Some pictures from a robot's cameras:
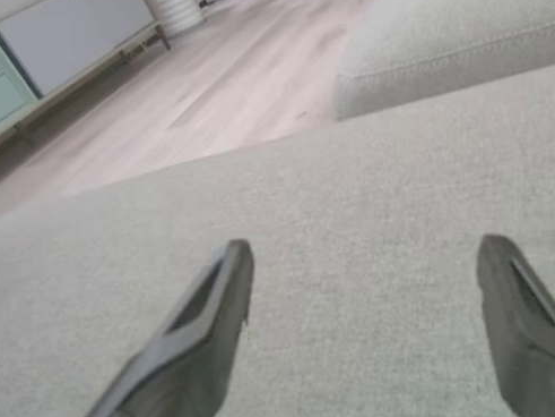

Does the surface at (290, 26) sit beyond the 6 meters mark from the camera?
Nope.

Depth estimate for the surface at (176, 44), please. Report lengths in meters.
About 3.26 meters.

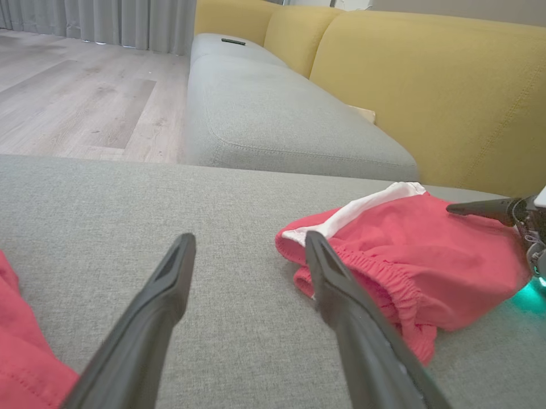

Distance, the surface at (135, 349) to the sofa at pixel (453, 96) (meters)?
About 0.87 meters.

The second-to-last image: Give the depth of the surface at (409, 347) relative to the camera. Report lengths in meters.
About 0.17 meters.

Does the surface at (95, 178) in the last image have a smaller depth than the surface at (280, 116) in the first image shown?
Yep.

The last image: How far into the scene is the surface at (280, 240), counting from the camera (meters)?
About 0.22 meters.

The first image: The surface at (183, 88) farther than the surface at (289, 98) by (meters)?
About 0.64 meters.

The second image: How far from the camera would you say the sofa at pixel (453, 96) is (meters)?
About 0.72 meters.

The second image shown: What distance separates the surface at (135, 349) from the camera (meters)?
About 0.06 meters.

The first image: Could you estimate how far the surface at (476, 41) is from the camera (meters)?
About 0.49 meters.

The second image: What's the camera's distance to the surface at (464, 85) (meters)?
About 0.70 meters.

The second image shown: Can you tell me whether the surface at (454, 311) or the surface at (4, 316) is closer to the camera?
The surface at (4, 316).

